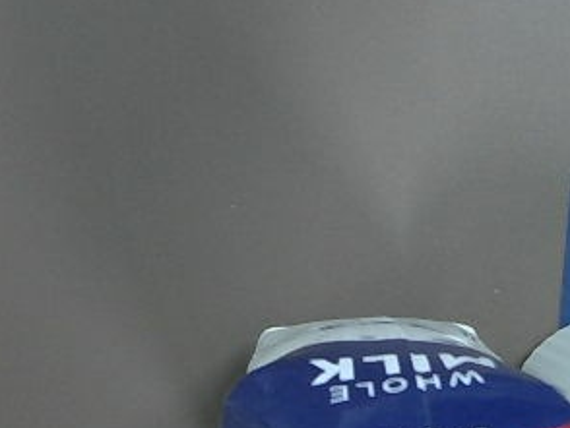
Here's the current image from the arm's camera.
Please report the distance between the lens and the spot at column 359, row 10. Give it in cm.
About 33.1 cm.
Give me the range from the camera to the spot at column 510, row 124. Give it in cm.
About 33.3 cm.
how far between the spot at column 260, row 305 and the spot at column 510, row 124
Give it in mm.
About 115 mm.
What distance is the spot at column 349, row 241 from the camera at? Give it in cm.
About 33.1 cm.
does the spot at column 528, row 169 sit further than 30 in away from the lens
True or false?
False.
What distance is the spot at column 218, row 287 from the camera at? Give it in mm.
About 329 mm.
